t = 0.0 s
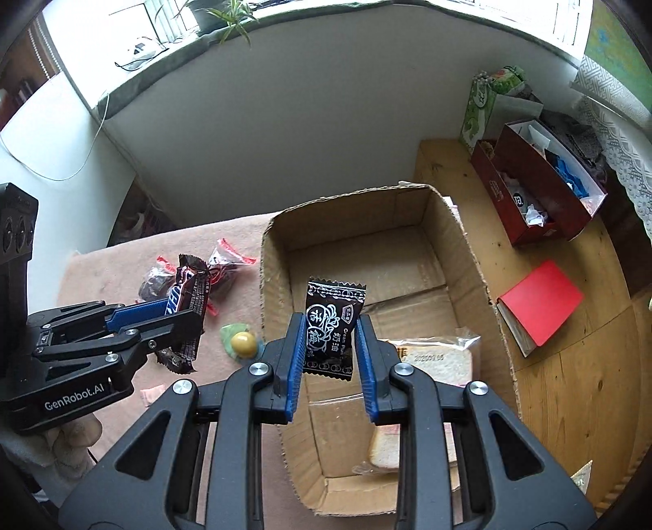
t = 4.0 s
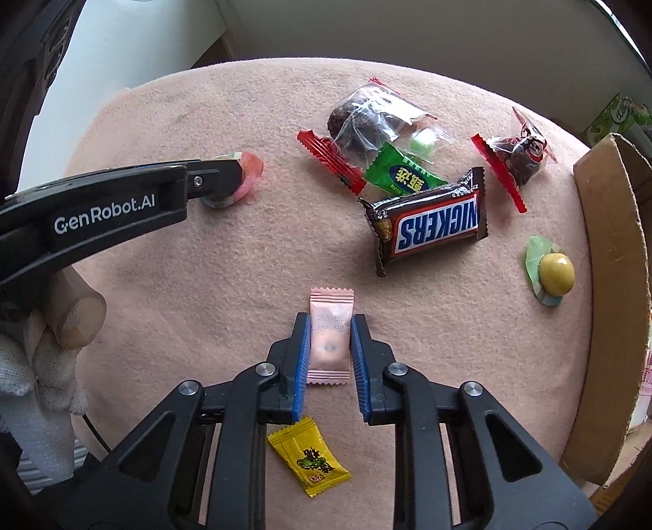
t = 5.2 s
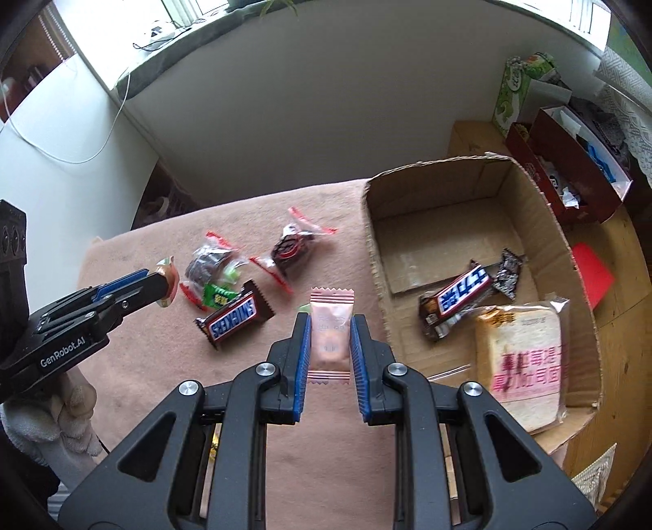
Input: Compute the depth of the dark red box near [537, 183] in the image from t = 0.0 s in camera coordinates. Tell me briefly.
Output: About 425 millimeters.
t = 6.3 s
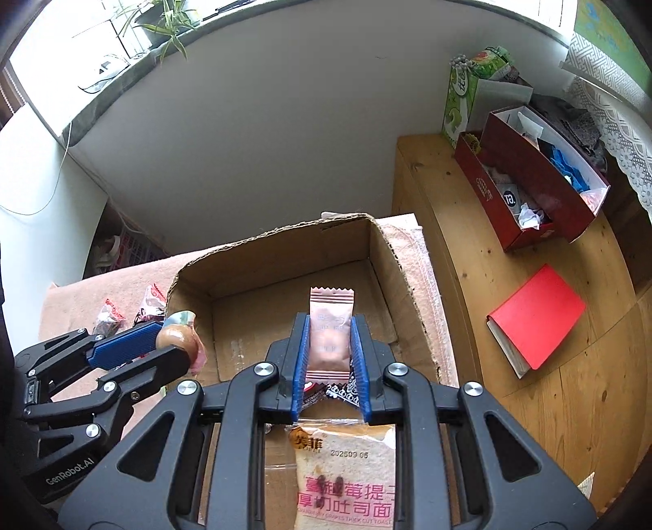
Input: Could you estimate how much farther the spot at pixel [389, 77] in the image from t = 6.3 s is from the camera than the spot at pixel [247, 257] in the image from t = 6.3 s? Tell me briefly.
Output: Something like 289 millimeters.
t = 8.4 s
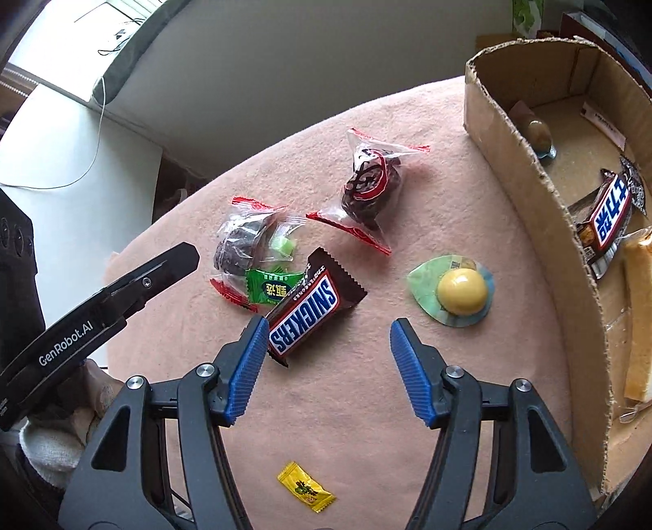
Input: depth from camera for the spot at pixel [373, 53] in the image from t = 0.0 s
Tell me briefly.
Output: 447 millimeters or so.
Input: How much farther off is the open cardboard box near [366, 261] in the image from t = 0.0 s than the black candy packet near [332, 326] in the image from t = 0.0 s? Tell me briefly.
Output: 140 millimeters.
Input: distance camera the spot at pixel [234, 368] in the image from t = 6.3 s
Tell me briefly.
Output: It's 190 millimeters away.
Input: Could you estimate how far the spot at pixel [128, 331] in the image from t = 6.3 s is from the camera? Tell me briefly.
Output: 114 millimeters, roughly.
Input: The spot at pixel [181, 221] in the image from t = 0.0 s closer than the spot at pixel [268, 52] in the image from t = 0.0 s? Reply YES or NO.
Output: NO
